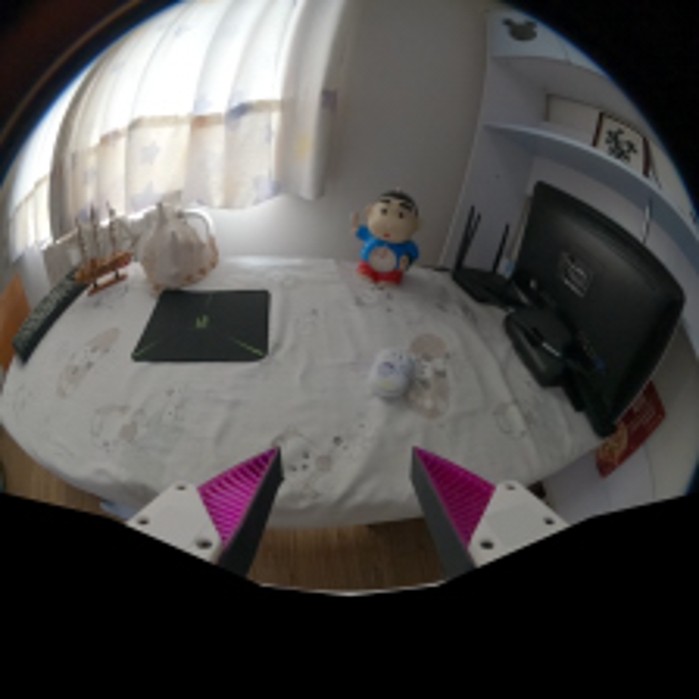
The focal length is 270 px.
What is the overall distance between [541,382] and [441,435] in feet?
0.970

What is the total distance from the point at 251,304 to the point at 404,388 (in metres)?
0.331

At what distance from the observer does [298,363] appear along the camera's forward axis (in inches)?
16.47

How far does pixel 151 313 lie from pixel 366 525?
3.396ft

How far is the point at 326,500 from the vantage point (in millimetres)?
276

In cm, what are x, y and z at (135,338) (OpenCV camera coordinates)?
(-39.0, -1.8, 38.2)

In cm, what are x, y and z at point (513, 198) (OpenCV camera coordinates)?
(62.4, -57.3, 77.9)

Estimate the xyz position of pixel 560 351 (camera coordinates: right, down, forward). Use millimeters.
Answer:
(432, 6, 436)

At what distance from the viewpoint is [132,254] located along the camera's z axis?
503 mm

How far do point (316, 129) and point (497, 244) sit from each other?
79.2 cm

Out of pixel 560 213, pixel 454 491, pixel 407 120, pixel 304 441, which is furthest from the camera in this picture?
pixel 407 120

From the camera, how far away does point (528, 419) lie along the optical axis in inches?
15.86

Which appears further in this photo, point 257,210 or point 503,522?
point 257,210

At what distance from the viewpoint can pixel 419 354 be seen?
1.578ft

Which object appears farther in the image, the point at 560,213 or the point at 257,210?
the point at 257,210

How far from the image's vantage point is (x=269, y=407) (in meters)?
0.353

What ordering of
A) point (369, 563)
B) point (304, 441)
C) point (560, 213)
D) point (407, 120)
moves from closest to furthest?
point (304, 441), point (560, 213), point (407, 120), point (369, 563)

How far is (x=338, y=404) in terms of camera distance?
37.6cm

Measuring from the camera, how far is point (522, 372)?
1.627 ft

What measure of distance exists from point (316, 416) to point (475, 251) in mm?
912

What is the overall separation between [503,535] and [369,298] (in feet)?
1.810

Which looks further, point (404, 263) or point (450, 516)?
point (404, 263)

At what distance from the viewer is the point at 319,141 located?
58.5 centimetres
